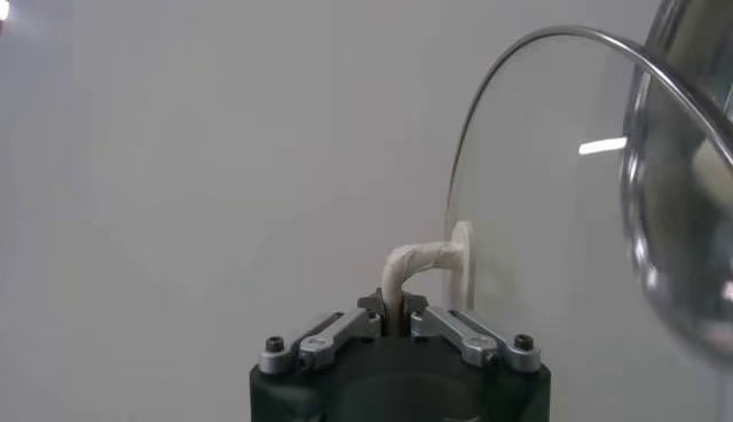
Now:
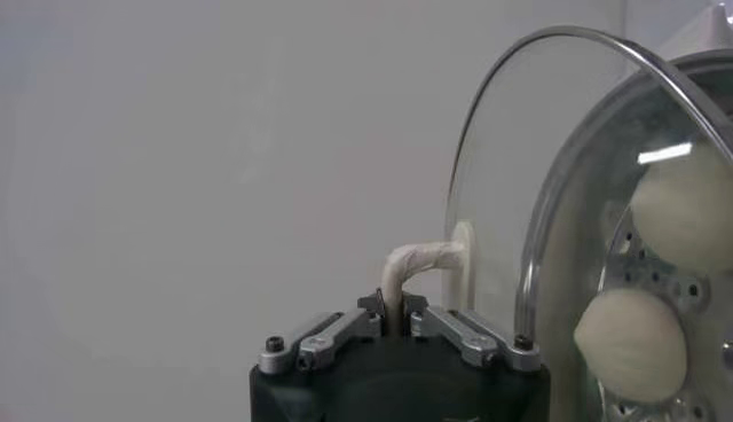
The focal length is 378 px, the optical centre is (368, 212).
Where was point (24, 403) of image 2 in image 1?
[161, 312]
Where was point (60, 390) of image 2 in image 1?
[187, 303]
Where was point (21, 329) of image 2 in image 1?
[158, 251]
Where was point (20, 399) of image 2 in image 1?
[158, 309]
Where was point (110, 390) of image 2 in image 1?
[226, 306]
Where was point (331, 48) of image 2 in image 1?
out of view
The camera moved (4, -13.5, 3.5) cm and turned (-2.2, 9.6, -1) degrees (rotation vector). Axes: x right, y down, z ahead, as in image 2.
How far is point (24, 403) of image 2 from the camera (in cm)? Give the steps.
In image 1: (161, 312)
Lens distortion: small
With the camera's turn undone = (161, 312) rotated by (2.2, -9.6, 1) degrees = (70, 303)
Disparity in y = 303 - 403 = -100 px
Pixels from centre = 303 - 212 = 91 px
Depth = (focal length * move down - pixels from centre * move ahead) / disparity = (378 * (-13.5) - 91 * 3.5) / (-100) = (-5103 - 318.5) / (-100) = -5421.5 / (-100) = 54.2 cm
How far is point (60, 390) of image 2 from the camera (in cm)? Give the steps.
In image 1: (187, 303)
Lens distortion: small
With the camera's turn undone = (187, 303) rotated by (2.2, -9.6, 1) degrees = (102, 292)
Disparity in y = 292 - 390 = -98 px
Pixels from centre = 292 - 212 = 80 px
Depth = (focal length * move down - pixels from centre * move ahead) / disparity = (378 * (-13.5) - 80 * 3.5) / (-98) = (-5103 - 280) / (-98) = -5383 / (-98) = 54.9 cm
